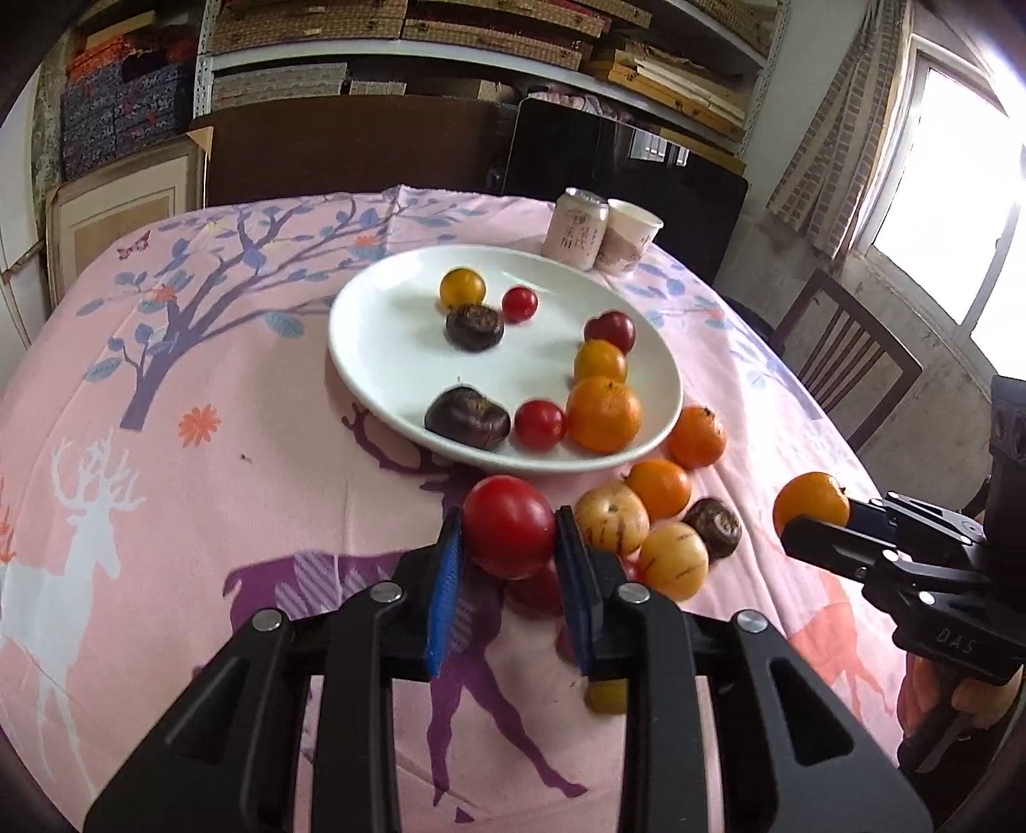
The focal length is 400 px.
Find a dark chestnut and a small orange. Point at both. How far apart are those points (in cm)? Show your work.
Dark chestnut: pixel (461, 414), depth ≈ 20.3 cm
Small orange: pixel (603, 409), depth ≈ 21.7 cm
Offset across the image ≈ 7.8 cm
Depth offset = 21.7 − 20.3 = 1.4 cm
Total distance = √(offset across the image² + depth offset²) = √(7.8² + 1.4²) = 7.9 cm
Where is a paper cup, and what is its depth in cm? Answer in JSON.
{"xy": [632, 227], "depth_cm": 40.3}
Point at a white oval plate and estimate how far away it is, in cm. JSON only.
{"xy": [393, 354], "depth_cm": 26.3}
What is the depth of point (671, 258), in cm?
54.5
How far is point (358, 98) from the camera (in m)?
0.728
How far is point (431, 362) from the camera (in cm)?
26.7
